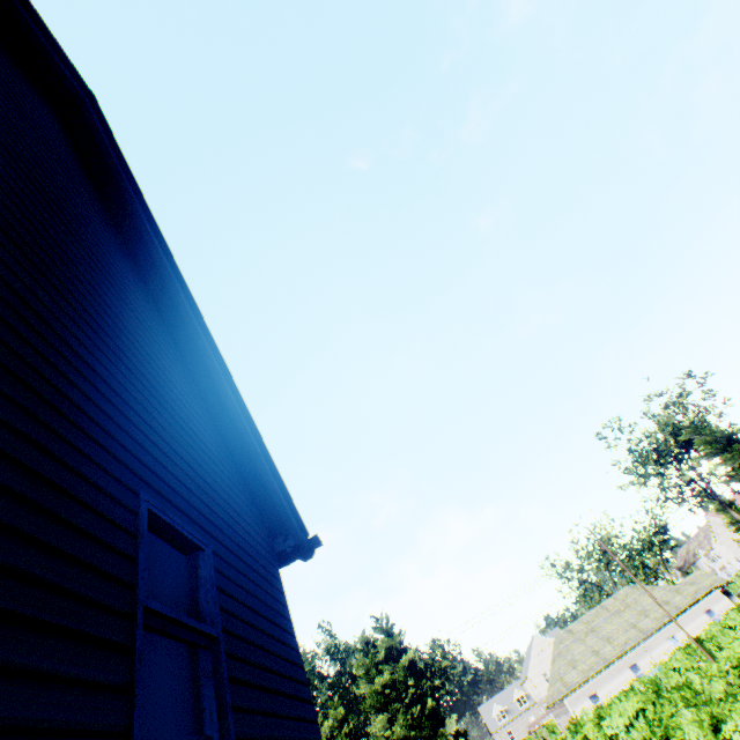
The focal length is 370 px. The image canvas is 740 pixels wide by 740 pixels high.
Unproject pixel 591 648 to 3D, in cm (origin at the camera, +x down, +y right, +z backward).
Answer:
(2924, 2328, -3891)

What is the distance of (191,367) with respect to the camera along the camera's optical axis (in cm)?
523

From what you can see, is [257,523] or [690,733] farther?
[690,733]

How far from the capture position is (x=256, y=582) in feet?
13.3

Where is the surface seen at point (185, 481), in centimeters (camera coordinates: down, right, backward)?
(105, -173, -348)

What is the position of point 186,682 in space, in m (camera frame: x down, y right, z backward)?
(3.59, -2.10, -4.25)

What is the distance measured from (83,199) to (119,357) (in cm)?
239

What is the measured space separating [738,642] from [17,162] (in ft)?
95.1

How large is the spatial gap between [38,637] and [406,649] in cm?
7653

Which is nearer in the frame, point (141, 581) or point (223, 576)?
point (141, 581)

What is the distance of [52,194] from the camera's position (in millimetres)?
3541

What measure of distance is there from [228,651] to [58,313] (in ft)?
9.26

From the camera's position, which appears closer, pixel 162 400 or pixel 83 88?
pixel 162 400

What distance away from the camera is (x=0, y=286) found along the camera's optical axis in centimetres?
222

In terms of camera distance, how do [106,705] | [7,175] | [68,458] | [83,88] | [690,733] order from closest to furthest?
[106,705] < [68,458] < [7,175] < [83,88] < [690,733]

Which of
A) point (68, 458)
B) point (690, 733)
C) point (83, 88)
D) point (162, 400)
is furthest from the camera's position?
point (690, 733)

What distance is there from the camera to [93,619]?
1.77 metres

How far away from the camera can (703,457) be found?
75.8 feet

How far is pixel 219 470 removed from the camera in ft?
15.0

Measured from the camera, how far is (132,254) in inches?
200

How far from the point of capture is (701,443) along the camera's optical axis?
2308cm

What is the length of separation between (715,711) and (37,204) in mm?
14794

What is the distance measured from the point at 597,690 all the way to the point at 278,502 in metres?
47.6
